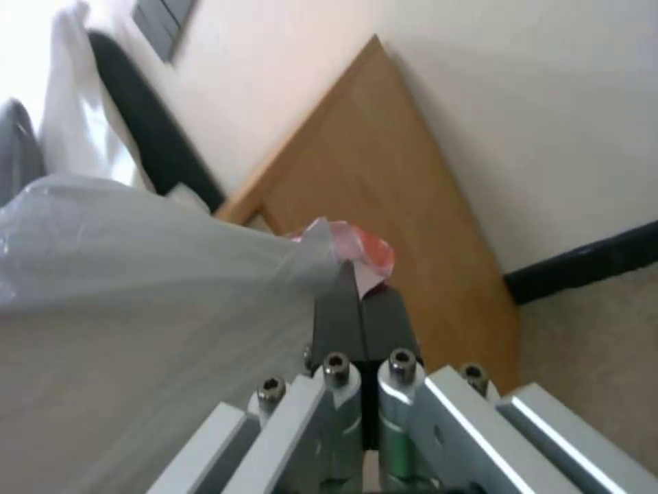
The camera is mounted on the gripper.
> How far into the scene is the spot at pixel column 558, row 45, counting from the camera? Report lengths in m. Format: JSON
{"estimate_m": 0.416}
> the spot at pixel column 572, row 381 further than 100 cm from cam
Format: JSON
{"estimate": false}
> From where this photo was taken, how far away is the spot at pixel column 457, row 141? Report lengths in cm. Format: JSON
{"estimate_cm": 52.7}
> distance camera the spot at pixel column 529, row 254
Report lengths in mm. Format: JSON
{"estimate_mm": 568}
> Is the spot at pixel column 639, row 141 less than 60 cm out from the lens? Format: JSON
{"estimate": true}
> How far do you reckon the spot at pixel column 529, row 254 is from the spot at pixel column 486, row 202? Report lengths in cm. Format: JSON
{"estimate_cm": 10.3}
